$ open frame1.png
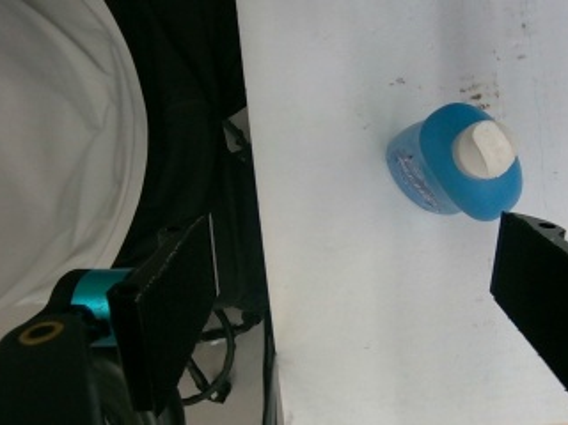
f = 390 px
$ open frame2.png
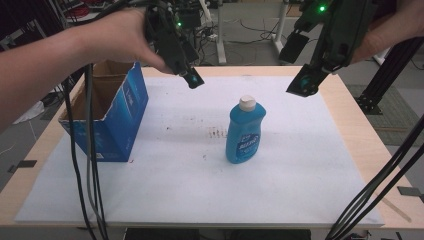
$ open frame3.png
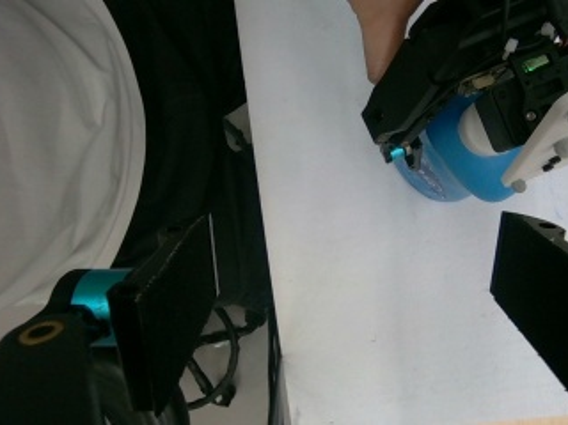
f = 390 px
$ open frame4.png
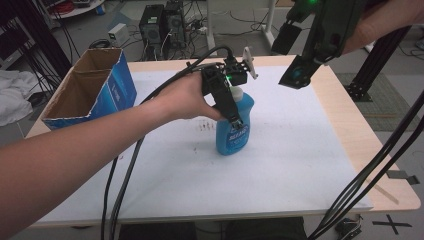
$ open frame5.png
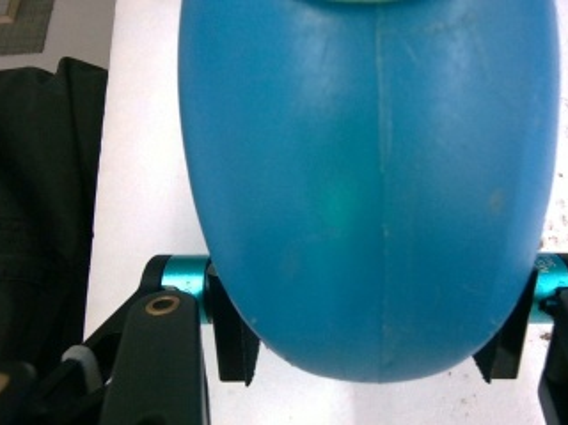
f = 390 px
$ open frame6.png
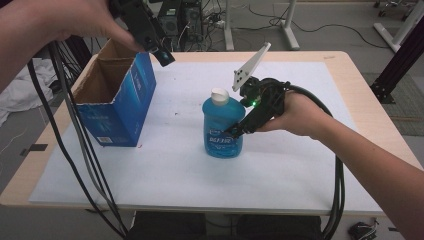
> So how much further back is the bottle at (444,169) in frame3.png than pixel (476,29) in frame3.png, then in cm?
9.7 cm
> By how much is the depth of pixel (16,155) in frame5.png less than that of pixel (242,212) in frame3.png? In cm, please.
17.4 cm
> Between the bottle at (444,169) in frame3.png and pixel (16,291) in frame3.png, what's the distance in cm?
36.9 cm
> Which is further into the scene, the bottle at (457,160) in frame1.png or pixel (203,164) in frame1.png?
pixel (203,164) in frame1.png
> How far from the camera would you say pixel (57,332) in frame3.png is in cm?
6.4 cm
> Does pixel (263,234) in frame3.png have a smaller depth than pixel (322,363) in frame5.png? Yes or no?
no
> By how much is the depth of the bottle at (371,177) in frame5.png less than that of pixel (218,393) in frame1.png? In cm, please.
112.8 cm
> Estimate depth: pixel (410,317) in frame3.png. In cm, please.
40.0 cm
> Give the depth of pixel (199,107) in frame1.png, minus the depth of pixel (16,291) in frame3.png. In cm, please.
7.6 cm
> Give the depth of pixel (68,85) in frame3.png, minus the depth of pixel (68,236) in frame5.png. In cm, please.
6.1 cm
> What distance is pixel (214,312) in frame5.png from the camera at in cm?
8.1 cm
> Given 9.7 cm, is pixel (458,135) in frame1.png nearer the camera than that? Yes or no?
no
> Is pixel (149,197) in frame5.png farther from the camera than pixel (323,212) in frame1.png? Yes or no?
no
